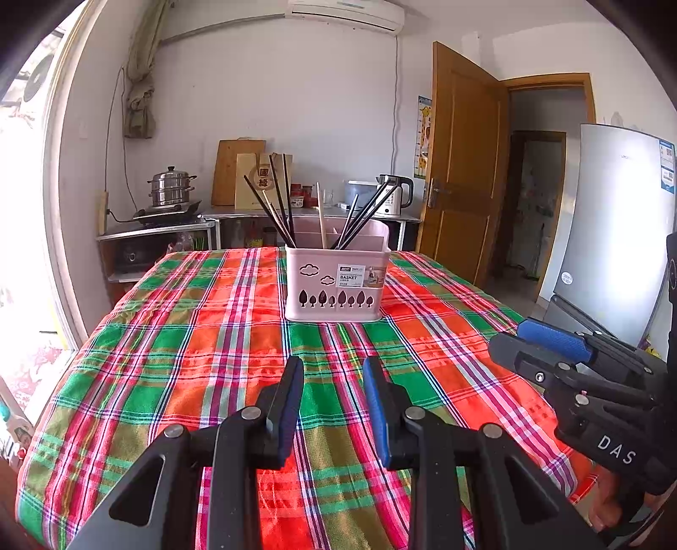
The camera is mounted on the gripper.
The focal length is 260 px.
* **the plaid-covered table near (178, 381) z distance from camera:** 9.3 inches.
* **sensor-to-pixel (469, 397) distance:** 10.0 inches.
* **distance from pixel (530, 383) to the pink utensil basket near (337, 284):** 12.3 inches.
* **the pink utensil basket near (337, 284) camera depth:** 14.4 inches.
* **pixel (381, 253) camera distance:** 13.8 inches.
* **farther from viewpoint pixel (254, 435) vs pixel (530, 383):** Pixel (530, 383).
